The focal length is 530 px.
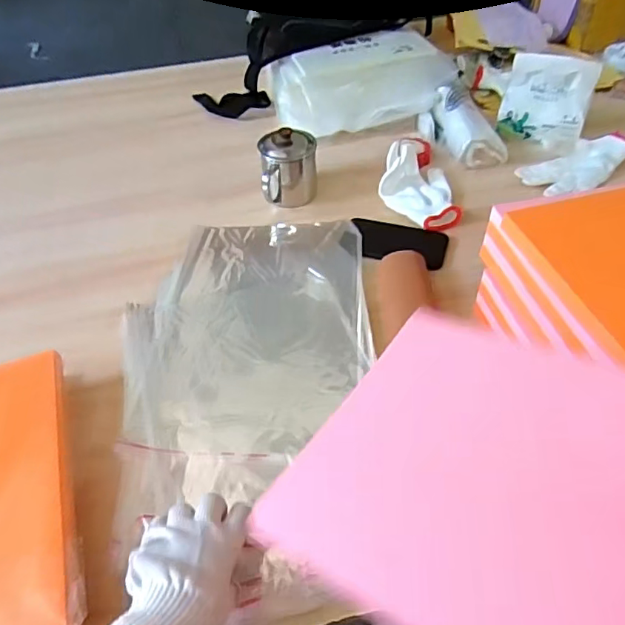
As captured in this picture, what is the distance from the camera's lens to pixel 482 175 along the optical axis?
875 mm

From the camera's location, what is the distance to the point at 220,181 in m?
0.903

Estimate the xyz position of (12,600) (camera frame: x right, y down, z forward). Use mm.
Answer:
(-238, 228, 422)

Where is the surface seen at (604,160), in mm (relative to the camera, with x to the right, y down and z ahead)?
(468, -244, 851)

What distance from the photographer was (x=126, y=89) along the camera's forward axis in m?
1.022

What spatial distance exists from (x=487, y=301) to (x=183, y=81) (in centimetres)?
81.3

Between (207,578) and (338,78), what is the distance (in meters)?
0.827

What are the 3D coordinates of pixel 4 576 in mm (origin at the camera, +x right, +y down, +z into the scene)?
(-251, 215, 433)

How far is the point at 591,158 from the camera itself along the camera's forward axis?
0.855 m

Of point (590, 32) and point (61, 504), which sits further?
point (590, 32)

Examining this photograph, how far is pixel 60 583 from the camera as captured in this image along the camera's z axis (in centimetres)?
42.6

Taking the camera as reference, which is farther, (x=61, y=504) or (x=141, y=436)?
(x=141, y=436)

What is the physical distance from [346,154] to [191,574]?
0.769 meters

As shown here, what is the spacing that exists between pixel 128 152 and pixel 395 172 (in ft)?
1.441

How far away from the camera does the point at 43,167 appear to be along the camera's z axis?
824 millimetres

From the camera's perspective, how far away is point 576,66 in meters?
0.847

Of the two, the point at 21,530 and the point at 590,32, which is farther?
the point at 590,32

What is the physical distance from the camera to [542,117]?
35.14 inches

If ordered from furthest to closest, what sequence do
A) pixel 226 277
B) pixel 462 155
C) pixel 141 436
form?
pixel 462 155
pixel 226 277
pixel 141 436

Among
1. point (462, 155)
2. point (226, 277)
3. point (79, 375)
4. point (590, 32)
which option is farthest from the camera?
point (590, 32)

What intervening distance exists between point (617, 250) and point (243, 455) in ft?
1.526

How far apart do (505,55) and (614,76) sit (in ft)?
0.742

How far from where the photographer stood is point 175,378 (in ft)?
2.020
